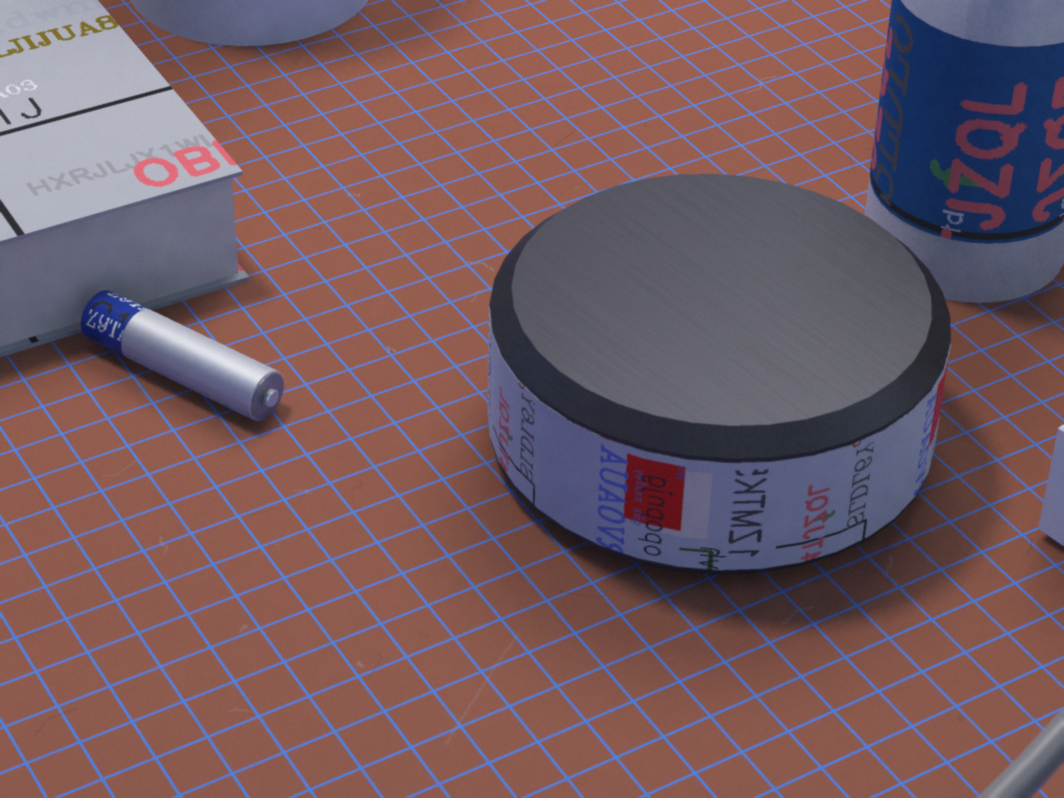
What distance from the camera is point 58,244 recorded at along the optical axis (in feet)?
1.617

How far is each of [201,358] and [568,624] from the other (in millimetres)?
94

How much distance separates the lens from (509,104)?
0.575 metres

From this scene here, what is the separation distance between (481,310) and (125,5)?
14.7cm

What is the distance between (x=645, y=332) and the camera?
1.483 feet

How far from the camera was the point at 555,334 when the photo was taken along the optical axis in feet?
1.480

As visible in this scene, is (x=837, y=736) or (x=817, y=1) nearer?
(x=837, y=736)

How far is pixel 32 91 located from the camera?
52.4 centimetres

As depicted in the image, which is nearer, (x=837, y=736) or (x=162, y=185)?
(x=837, y=736)

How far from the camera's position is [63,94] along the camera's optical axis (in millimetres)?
524

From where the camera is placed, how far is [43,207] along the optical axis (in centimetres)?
49.2

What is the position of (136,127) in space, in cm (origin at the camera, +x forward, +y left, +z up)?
(51.5, 8.1, 5.6)

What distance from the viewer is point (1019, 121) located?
492 millimetres

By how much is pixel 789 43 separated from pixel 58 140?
0.600 feet

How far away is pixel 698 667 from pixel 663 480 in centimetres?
3.3

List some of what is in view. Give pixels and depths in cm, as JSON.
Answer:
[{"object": "can", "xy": [715, 372], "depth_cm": 44.3}]

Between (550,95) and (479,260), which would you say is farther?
(550,95)

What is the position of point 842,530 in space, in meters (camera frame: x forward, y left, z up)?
(0.450, -0.056, -0.024)
